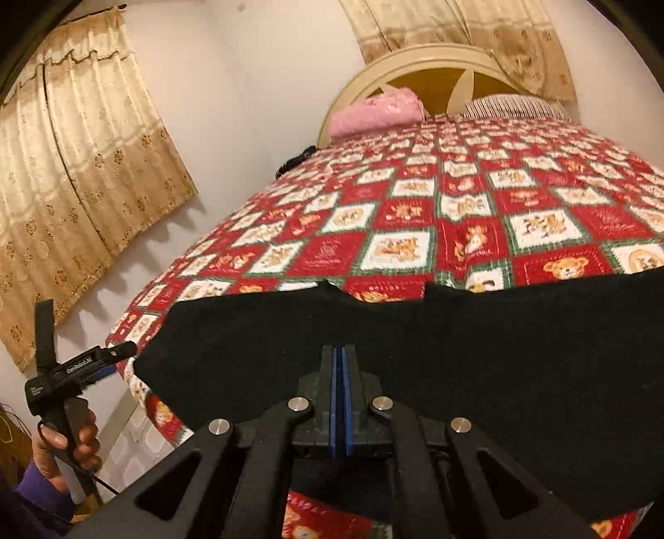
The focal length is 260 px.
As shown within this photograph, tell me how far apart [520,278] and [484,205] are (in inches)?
6.71

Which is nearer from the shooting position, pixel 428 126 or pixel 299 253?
pixel 299 253

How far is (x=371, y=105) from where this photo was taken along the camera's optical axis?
1.230 meters

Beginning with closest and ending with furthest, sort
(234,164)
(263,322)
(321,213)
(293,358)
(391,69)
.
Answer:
(293,358), (263,322), (321,213), (391,69), (234,164)

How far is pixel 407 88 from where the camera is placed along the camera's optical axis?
1.254 m

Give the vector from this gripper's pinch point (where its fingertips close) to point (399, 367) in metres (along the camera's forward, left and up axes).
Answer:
(0.020, -0.039, -0.015)

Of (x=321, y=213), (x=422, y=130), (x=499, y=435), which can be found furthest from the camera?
(x=422, y=130)

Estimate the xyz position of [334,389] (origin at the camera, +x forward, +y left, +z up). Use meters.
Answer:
(0.088, 0.000, -0.038)

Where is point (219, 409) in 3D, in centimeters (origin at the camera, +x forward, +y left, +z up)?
(17.5, 9.4, -10.1)

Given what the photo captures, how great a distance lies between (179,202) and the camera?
1.287 metres

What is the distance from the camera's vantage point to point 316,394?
0.282 ft

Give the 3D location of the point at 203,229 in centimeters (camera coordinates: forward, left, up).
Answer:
(152.6, 89.0, 37.3)

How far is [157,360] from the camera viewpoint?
0.810 ft

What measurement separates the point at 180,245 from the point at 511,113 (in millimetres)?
2096

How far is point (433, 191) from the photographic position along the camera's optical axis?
0.381 meters

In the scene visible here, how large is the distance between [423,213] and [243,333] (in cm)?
27.9

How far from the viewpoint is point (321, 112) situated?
1.637m

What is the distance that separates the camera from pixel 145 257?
1175 millimetres

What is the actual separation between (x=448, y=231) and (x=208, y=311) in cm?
30.5

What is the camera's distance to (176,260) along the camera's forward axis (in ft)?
2.102

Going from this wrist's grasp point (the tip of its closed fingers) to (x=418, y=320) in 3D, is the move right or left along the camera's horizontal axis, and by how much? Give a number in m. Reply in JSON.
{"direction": "right", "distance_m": 0.056}

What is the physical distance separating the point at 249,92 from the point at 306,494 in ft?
8.193

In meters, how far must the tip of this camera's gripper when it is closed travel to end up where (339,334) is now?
0.061

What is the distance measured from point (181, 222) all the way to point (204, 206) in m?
0.212

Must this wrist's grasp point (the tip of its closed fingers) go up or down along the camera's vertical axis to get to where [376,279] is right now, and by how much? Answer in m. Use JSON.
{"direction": "up", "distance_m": 0.042}

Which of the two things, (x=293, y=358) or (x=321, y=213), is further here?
(x=321, y=213)

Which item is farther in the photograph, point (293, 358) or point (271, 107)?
point (271, 107)
